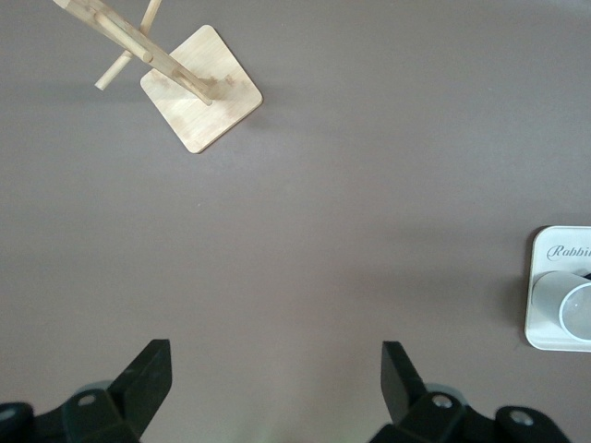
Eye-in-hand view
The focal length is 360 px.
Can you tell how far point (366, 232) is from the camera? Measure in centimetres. 63.2
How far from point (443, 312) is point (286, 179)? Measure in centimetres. 36.8
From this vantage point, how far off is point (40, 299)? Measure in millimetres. 695
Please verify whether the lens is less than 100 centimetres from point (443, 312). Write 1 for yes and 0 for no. 1
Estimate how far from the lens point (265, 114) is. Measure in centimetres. 62.2
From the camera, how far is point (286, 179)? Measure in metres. 0.632
